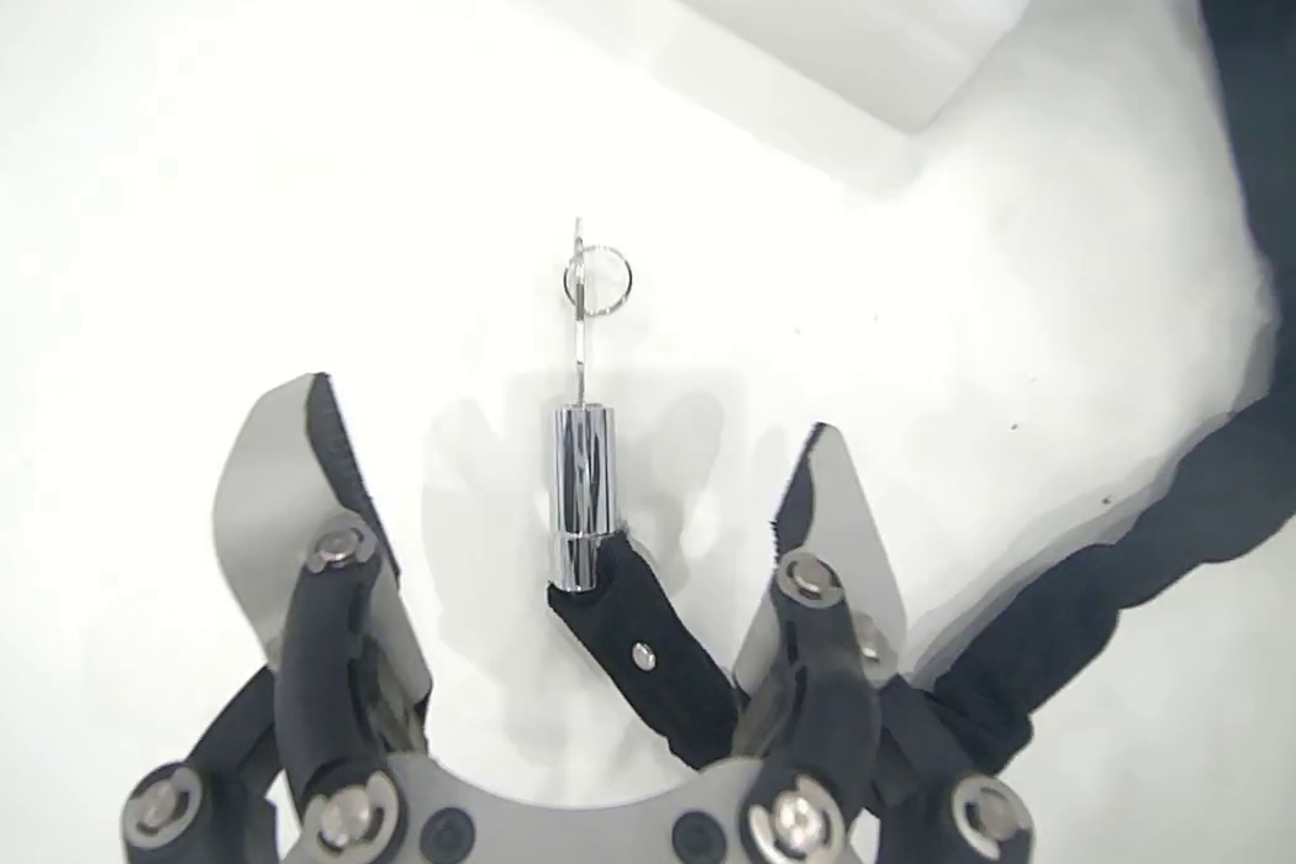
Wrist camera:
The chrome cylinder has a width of 0.7 inches.
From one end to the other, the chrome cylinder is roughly 1.9 inches.
